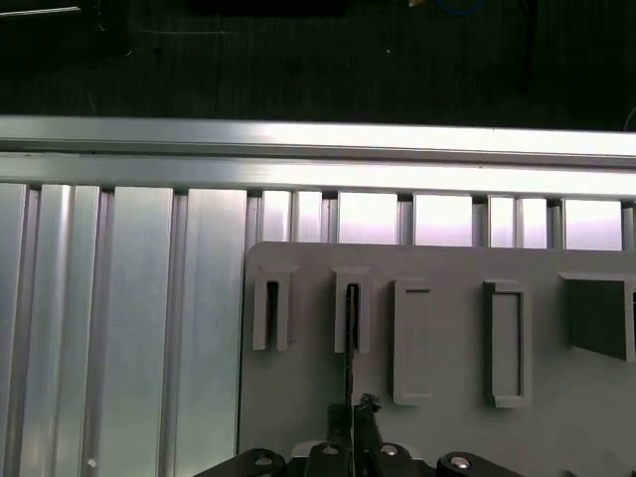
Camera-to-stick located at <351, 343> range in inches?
6.9 in
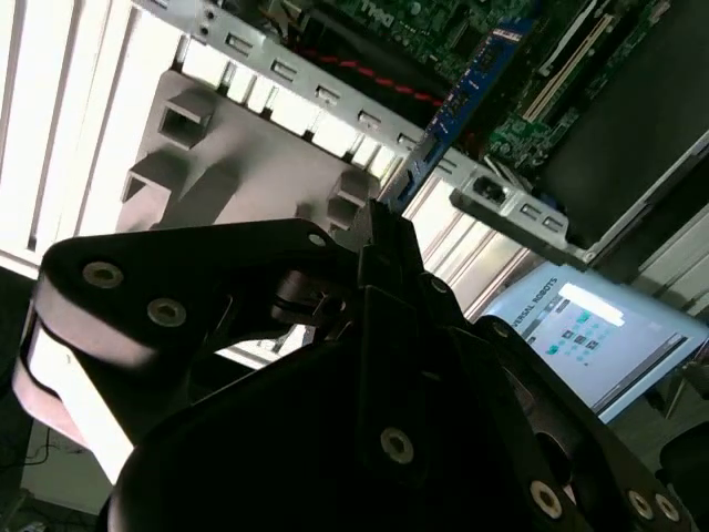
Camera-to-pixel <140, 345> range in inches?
2.7 in
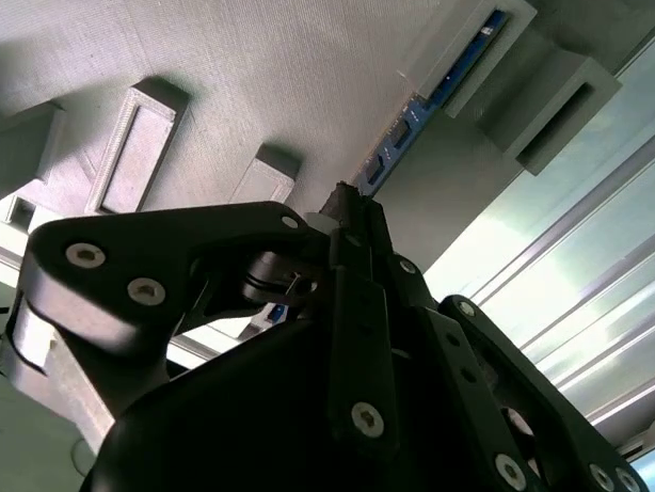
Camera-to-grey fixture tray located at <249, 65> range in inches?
5.7 in
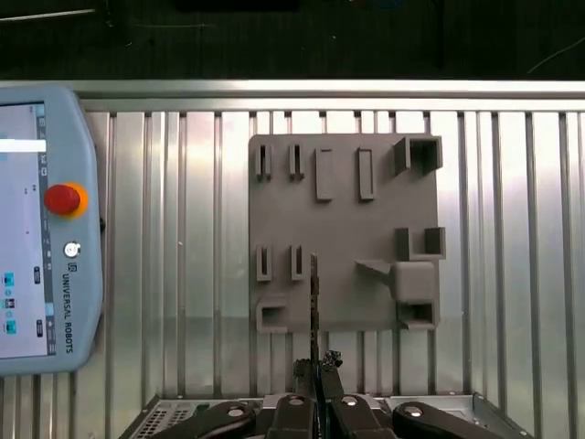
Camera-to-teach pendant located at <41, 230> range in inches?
14.4 in
